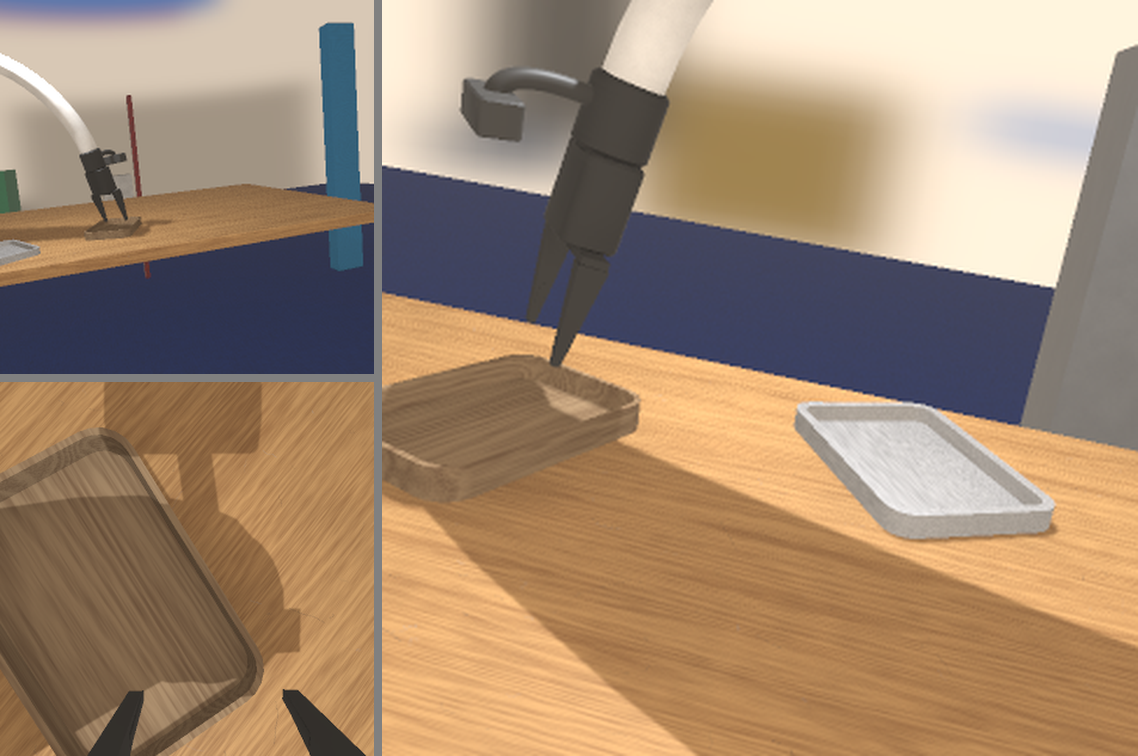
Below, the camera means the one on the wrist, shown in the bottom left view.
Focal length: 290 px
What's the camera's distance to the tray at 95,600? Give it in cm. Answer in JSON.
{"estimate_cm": 18.2}
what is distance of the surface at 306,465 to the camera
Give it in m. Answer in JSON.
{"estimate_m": 0.209}
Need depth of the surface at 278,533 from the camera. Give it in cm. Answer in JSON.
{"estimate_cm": 20.2}
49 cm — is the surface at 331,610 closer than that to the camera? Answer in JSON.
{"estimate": true}
